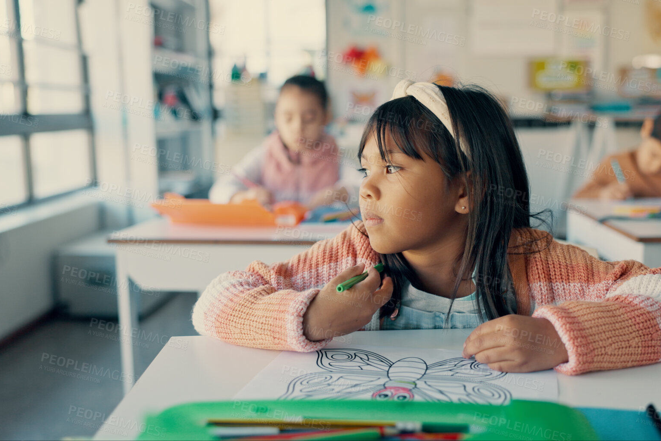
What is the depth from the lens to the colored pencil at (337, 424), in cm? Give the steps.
Edges: (209, 426), (468, 426)
True size across the line of sight ≈ 26.9 cm
Size in pixels = 468 - 209 = 259 px
Focal length ≈ 620 px
Depth = focal length × true size / size in pixels = 620 × 26.9 / 259 = 64.4 cm
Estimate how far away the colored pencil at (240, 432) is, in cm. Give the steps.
Edges: (209, 432), (279, 431)
True size across the line of sight ≈ 7.1 cm
Size in pixels = √((279 - 209)² + (432 - 431)²) = 70 px
Depth = focal length × true size / size in pixels = 620 × 7.1 / 70 = 62.9 cm
